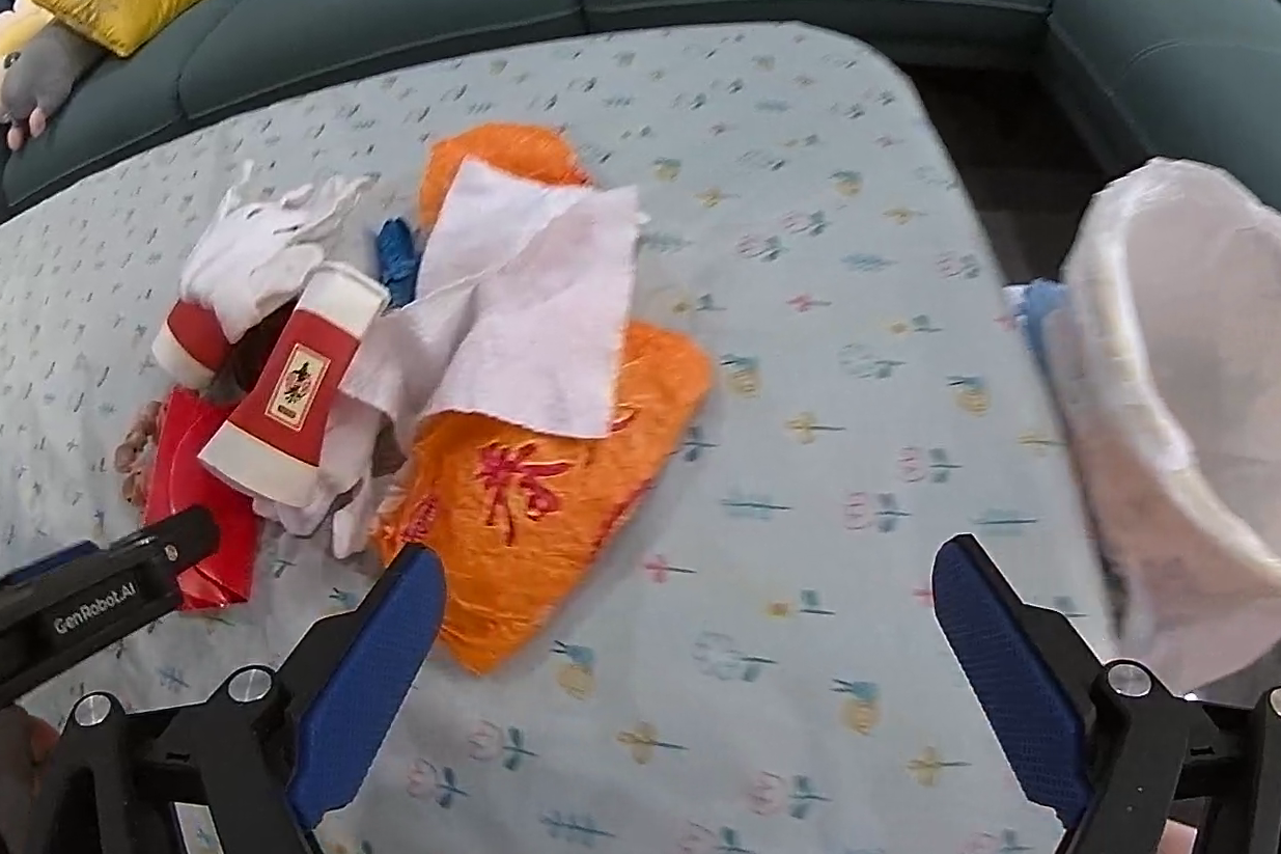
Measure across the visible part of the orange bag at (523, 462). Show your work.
Actual size ≈ 6.9 cm
Endpoints: (459, 413), (614, 532)
Apparent size = √((614 - 459)² + (532 - 413)²) = 195 px
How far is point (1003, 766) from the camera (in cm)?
17.2
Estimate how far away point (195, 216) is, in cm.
36.7
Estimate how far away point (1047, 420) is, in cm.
24.2
